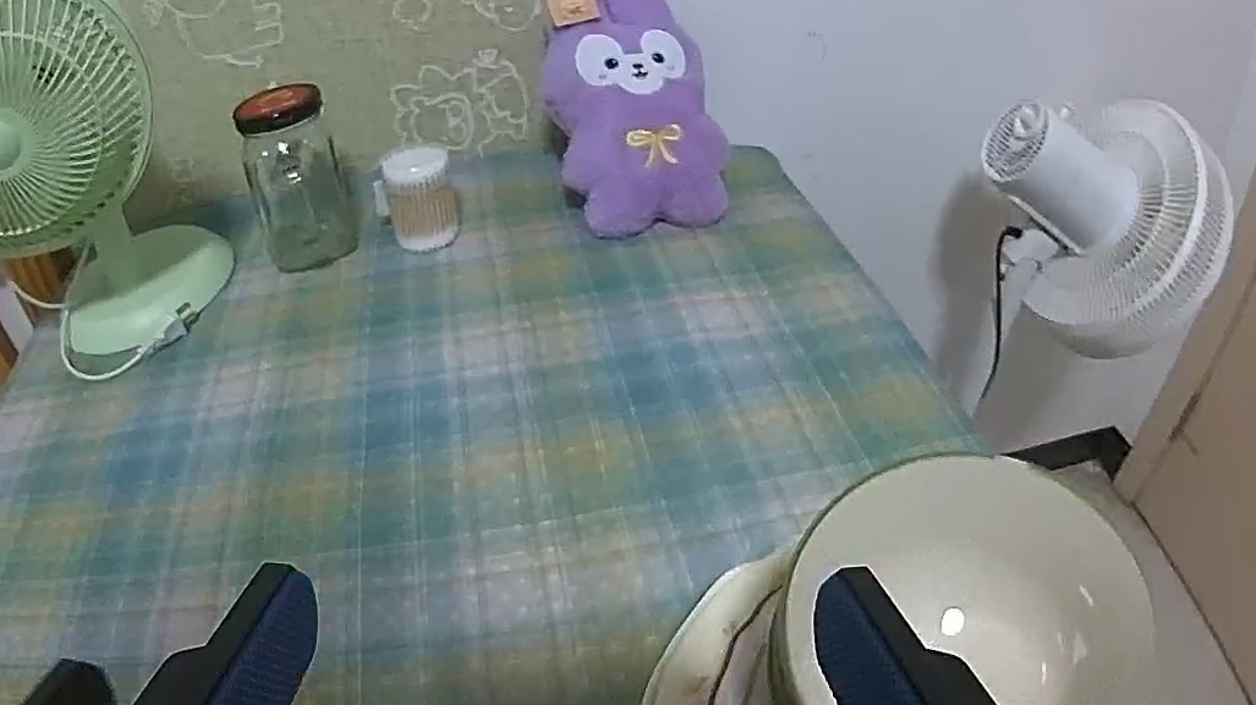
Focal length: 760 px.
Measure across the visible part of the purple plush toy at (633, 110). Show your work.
True size ~ 11.8 cm
Opposite edges: (562, 128), (704, 93)
Size in the image = sqrt((704 - 562)**2 + (128 - 93)**2) = 146 px
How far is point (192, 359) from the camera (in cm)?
51.3
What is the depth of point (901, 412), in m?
0.427
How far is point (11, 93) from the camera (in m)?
0.345
